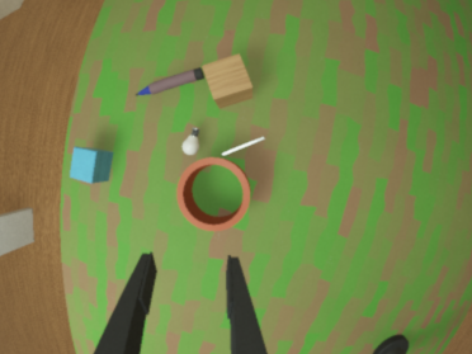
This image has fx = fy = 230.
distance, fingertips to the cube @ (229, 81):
22.9 centimeters
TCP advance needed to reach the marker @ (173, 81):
26.7 centimeters
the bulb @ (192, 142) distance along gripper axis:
21.7 centimeters
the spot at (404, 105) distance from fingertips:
39.4 centimeters
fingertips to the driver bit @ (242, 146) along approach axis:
22.1 centimeters
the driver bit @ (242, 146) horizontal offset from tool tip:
5.1 centimeters to the right
